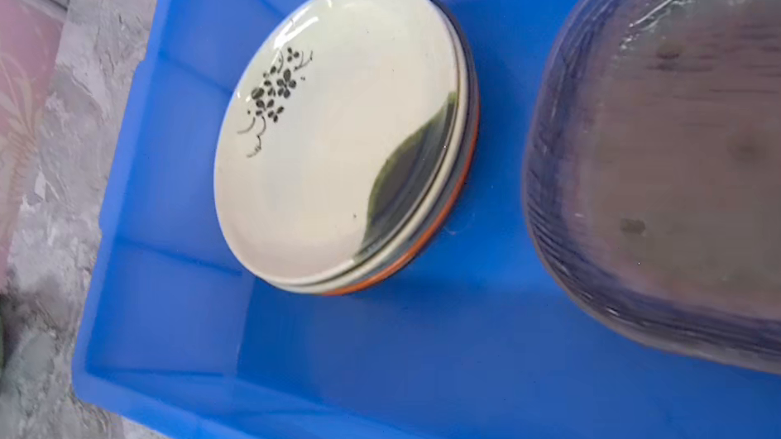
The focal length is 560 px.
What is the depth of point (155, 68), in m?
0.29
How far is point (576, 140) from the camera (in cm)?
22.5
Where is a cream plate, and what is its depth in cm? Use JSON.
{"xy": [334, 141], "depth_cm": 30.2}
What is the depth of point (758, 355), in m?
0.17
